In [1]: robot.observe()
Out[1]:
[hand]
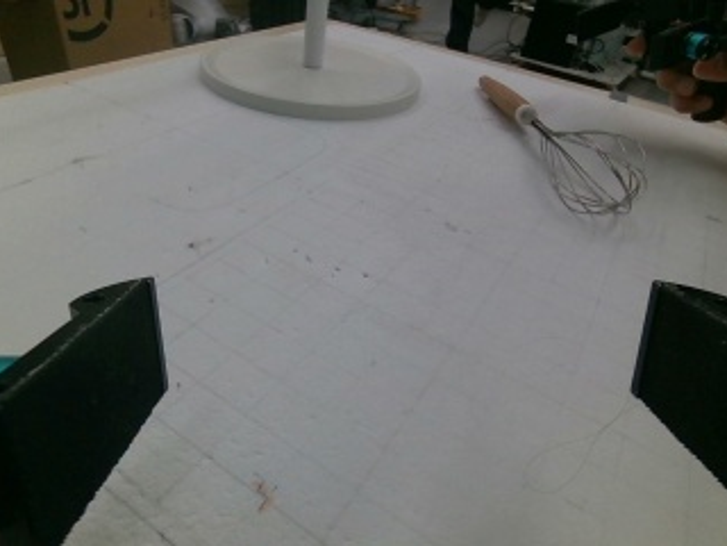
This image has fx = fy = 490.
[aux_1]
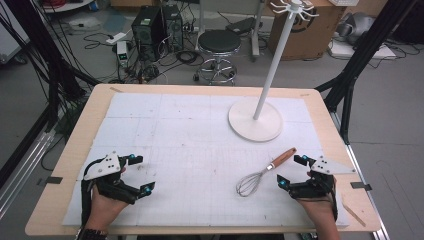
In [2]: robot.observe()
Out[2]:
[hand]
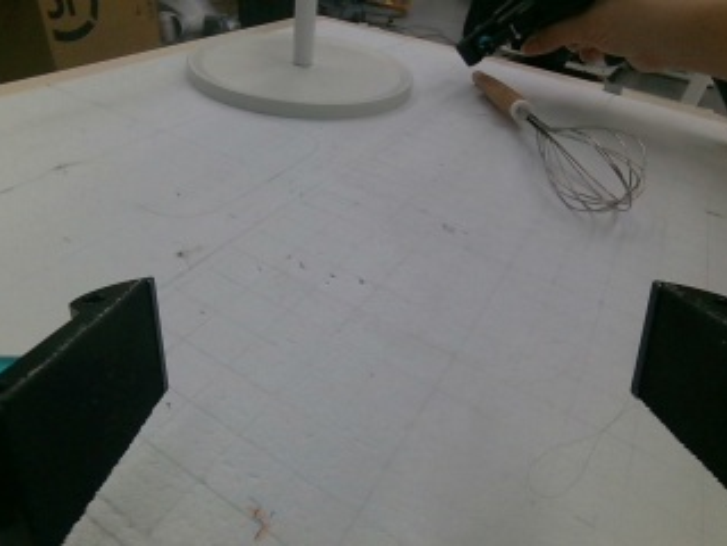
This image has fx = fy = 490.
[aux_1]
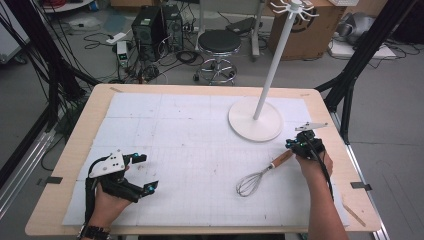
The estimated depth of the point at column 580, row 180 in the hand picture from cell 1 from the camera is 37 cm.
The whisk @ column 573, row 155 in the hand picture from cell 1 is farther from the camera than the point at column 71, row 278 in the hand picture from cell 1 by 19 cm.
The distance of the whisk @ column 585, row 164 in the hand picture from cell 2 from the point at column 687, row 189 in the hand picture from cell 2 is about 7 cm.
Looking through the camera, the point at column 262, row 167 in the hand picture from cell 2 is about 32 cm away.
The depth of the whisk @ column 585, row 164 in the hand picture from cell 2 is 38 cm.
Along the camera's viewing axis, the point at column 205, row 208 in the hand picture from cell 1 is 28 cm out.
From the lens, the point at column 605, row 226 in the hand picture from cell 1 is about 32 cm away.
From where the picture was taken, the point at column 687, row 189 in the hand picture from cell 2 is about 37 cm away.
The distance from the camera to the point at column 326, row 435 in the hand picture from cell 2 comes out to 17 cm.
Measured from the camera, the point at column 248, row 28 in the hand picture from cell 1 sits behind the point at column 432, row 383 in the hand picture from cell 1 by 226 cm.
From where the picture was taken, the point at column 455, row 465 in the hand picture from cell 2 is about 17 cm away.
